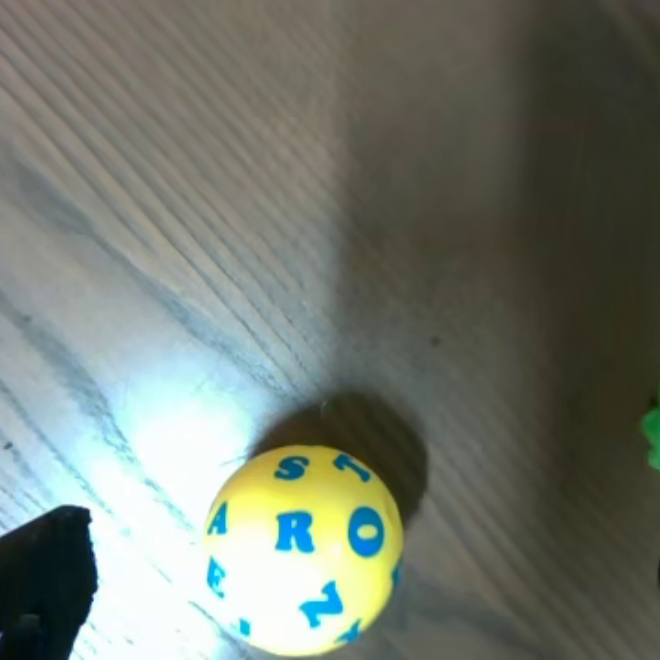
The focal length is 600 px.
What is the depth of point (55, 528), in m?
0.086
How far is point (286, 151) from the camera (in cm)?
22.0
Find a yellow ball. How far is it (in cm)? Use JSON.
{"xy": [301, 547], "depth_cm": 16.9}
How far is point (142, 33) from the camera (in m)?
0.215
